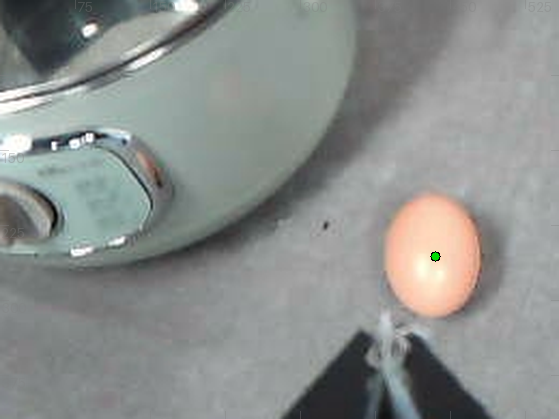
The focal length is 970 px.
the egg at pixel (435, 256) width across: 4.3 centimeters
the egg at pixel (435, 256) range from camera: 41.4 centimeters
